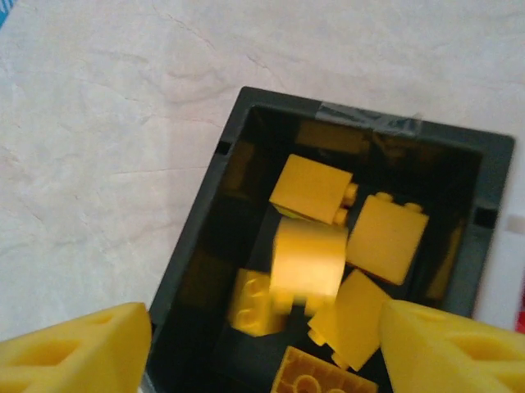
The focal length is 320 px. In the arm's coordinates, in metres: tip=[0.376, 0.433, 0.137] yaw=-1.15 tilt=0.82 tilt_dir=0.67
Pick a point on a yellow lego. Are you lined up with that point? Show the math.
Yellow lego: pixel (347, 325)
Spot straight below the gripper: (311, 312)
Error right in the picture ≈ 0.021 m
Error up in the picture ≈ -0.006 m
Picture right, in the arm's axes = (cos(yaw), sin(yaw)) = (cos(-1.15), sin(-1.15)) = (0.408, -0.913)
Picture up, in the arm's axes = (-sin(yaw), cos(yaw)) = (0.913, 0.408)
Move = error right * picture right + error up * picture up = 0.021 * (0.408, -0.913) + (-0.006) * (0.913, 0.408) = (0.003, -0.022) m
Goal = tip + move = (0.376, 0.433) + (0.003, -0.022) = (0.379, 0.411) m
Distance to move = sqrt(0.003^2 + (-0.022)^2) = 0.022 m
Lined up (within 0.02 m)? 0.022 >= 0.02, so no
